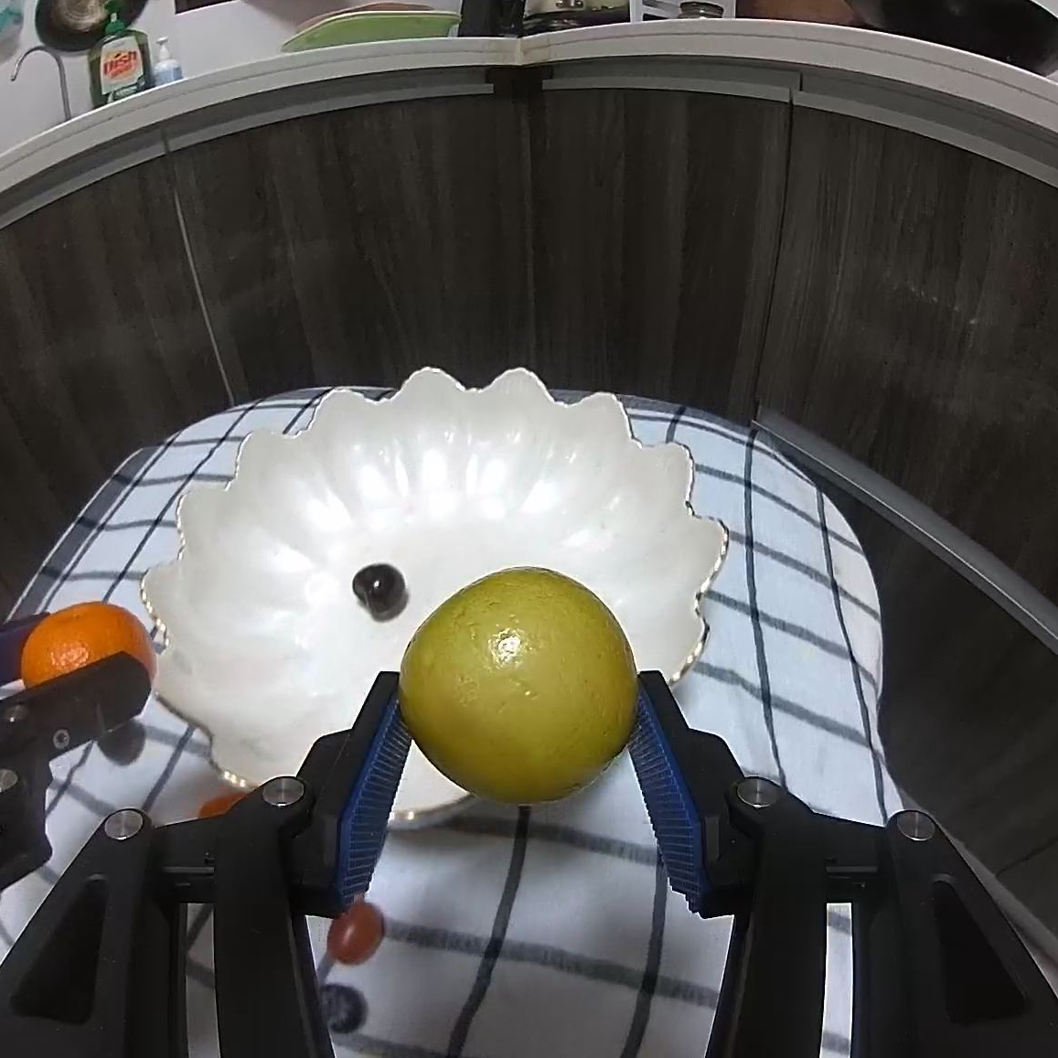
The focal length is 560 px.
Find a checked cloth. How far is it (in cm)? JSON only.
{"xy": [538, 956], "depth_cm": 17.0}
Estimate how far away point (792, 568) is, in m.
0.304
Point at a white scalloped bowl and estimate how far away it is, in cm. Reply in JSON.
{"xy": [446, 482], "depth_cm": 35.9}
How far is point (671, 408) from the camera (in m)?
0.437
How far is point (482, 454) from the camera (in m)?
0.356
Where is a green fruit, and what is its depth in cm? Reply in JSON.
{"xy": [518, 679], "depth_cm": 9.2}
